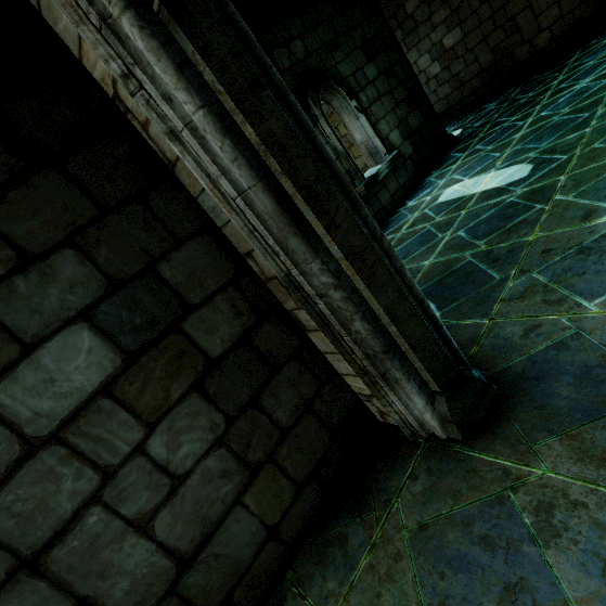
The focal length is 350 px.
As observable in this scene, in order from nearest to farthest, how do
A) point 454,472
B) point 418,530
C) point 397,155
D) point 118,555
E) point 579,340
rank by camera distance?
point 118,555 → point 418,530 → point 454,472 → point 579,340 → point 397,155

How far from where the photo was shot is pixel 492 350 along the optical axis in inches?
108

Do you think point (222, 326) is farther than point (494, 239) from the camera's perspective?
No

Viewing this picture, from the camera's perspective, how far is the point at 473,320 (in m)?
3.18

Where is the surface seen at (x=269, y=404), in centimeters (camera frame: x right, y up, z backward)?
(-23, -70, -236)

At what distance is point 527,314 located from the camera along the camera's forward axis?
2819mm

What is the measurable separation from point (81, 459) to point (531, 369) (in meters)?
2.81

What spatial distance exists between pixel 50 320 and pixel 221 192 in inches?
43.7

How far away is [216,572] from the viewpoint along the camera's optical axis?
2.06 m

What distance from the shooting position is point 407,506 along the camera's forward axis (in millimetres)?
2160

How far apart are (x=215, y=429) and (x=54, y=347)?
1003mm

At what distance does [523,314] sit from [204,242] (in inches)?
99.9

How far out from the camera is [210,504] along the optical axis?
208cm

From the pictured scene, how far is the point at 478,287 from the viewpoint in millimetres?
3517

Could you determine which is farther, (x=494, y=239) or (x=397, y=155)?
(x=397, y=155)

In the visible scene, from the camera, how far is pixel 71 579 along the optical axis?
1681 mm

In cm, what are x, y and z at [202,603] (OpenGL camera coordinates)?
(-60, -179, -200)

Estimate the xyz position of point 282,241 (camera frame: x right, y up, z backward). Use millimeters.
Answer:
(-120, 347, -1972)

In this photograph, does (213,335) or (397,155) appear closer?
(213,335)

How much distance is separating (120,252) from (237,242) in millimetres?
702

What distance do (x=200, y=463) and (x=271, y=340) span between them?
0.89 m

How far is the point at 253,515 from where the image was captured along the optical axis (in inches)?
87.5

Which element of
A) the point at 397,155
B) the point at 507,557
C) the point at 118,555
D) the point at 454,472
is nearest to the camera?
the point at 507,557
